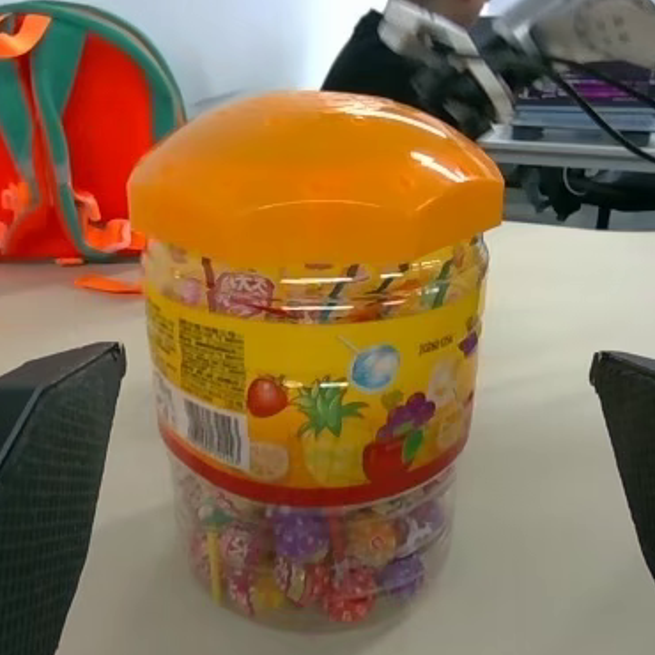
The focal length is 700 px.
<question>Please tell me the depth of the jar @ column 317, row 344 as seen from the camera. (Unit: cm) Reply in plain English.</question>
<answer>The distance from the camera to the jar @ column 317, row 344 is 21.8 centimetres.</answer>
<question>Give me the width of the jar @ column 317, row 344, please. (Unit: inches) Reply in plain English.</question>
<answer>In reality, the jar @ column 317, row 344 is 4.6 inches wide.</answer>
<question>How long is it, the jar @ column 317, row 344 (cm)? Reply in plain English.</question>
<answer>At its longest, the jar @ column 317, row 344 measures roughly 18.9 centimetres.</answer>
